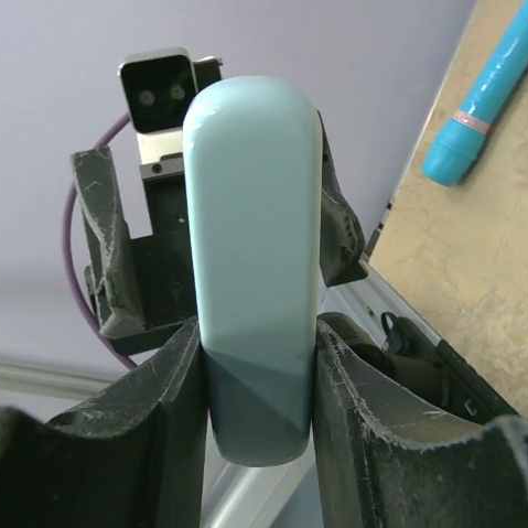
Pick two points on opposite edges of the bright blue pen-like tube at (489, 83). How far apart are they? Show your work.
Actual size: about 3.3 cm
Opposite edges: (478, 77), (509, 95)
Apparent size = sqrt((509 - 478)^2 + (95 - 77)^2) = 36 px
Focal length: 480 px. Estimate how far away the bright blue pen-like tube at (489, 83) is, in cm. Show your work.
Depth = focal length * actual size / apparent size = 480 * 3.3 / 36 = 44.0 cm
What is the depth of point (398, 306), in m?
0.548
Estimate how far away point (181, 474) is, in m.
0.089
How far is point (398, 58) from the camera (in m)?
0.607
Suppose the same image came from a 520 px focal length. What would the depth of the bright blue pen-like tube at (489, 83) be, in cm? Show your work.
Depth = focal length * actual size / apparent size = 520 * 3.3 / 36 = 47.7 cm
